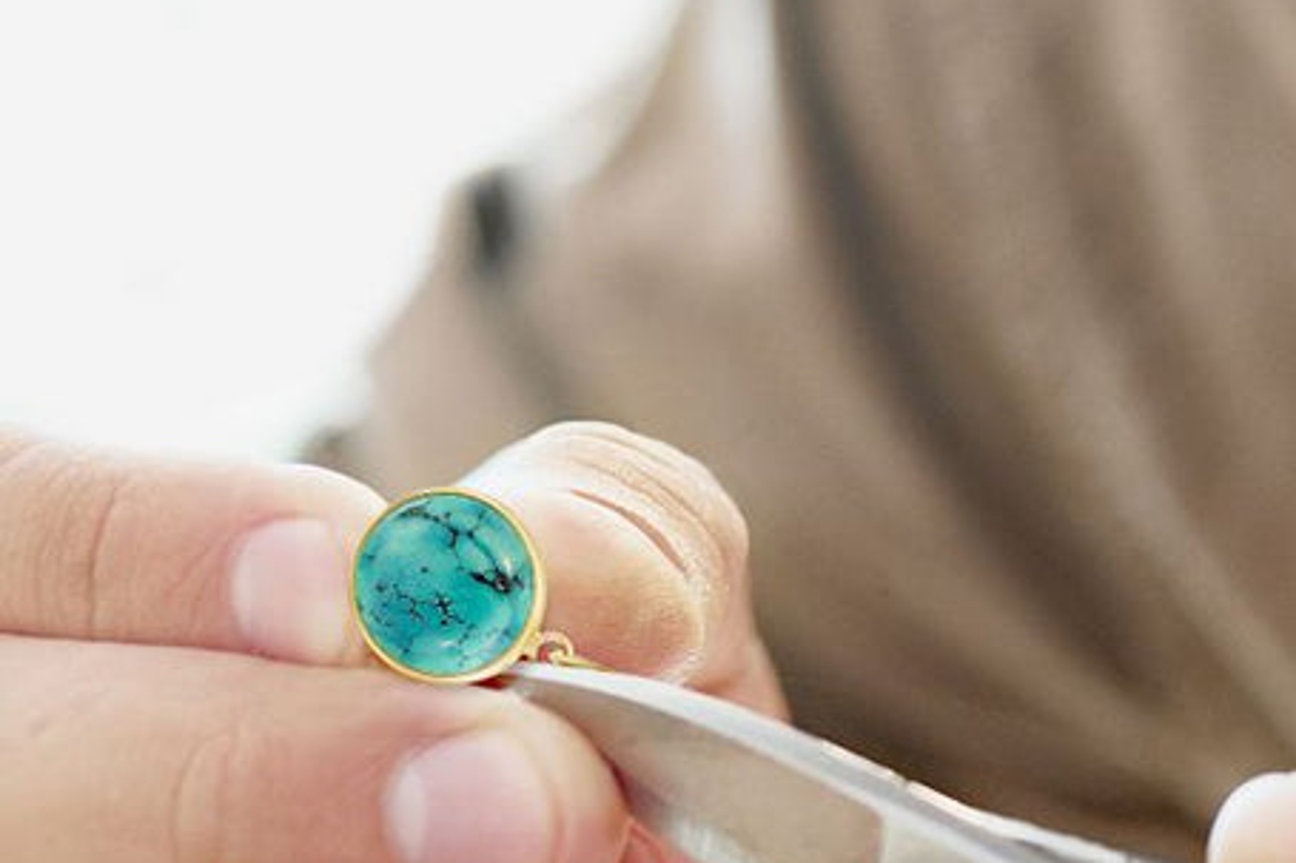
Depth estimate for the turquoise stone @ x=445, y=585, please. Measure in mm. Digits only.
324
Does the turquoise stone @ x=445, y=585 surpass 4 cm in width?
No.
